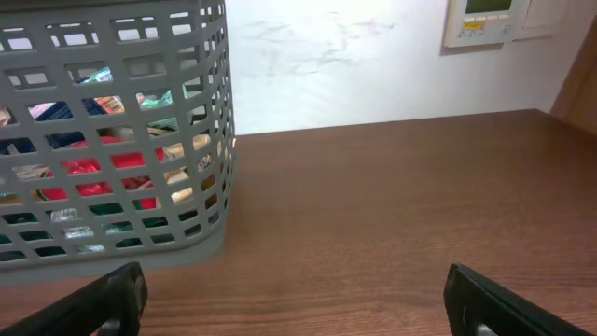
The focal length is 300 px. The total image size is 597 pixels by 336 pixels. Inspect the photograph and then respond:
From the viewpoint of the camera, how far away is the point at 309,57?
56.8cm

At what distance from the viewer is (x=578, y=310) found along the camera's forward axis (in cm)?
25.4

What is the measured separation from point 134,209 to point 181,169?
2.06 inches

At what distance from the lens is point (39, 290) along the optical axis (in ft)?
1.016

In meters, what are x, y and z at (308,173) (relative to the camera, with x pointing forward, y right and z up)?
(0.479, 0.020, -0.010)

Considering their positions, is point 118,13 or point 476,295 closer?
point 476,295

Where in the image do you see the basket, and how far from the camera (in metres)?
[201,238], 0.309 metres

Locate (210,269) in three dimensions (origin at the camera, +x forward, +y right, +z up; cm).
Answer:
(32.2, -9.1, -10.9)

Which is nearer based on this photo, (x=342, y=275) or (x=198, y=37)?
(x=198, y=37)

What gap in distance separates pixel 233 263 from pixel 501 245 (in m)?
0.289

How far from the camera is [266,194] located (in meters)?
0.435

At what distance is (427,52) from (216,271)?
54.0cm

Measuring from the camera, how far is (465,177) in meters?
0.436

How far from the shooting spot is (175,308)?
0.927 ft

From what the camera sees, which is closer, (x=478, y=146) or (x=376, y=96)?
(x=478, y=146)

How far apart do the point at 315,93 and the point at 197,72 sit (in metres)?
0.401

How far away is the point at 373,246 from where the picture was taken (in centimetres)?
33.4

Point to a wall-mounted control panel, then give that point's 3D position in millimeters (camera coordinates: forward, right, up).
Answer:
[480, 21], at (554, 342, 268)

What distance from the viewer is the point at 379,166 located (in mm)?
482
